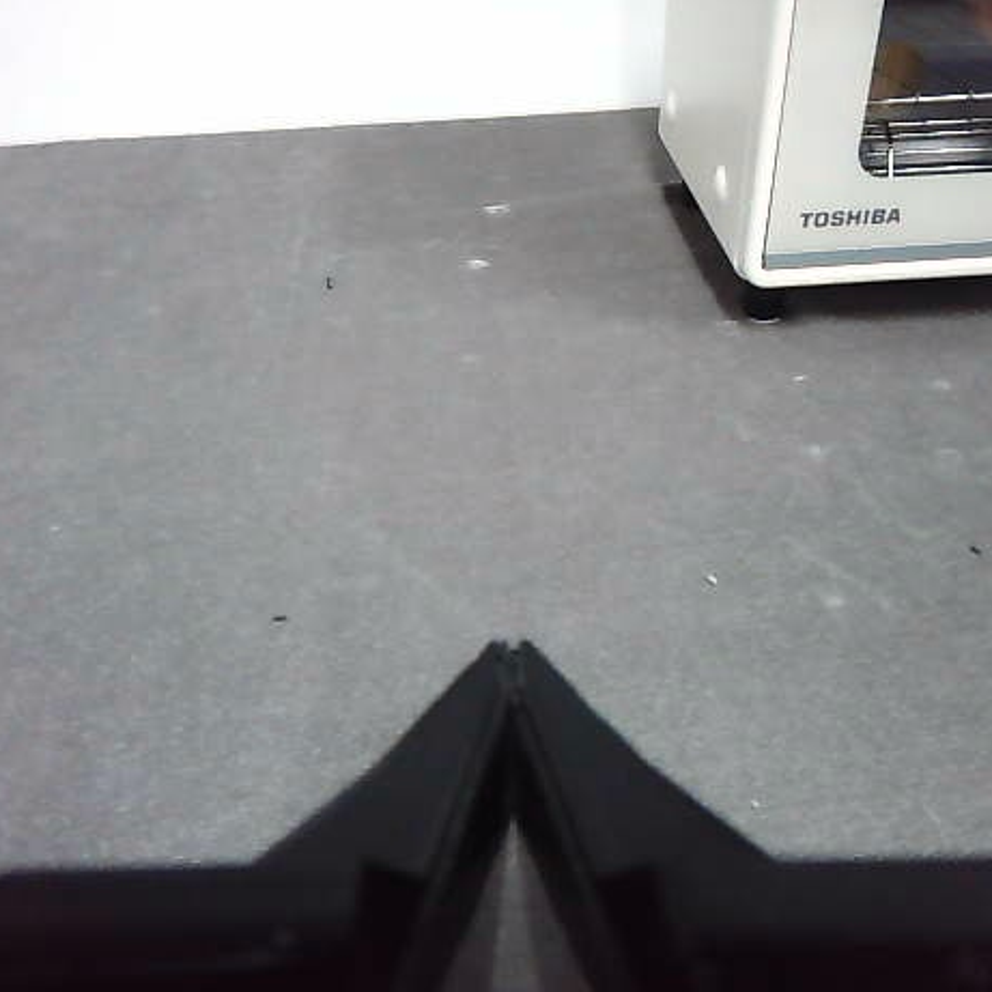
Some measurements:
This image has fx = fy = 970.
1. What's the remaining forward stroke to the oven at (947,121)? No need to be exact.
12 inches
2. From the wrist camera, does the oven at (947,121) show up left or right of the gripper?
right
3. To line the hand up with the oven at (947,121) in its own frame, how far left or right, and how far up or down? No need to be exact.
right by 7 inches, up by 3 inches
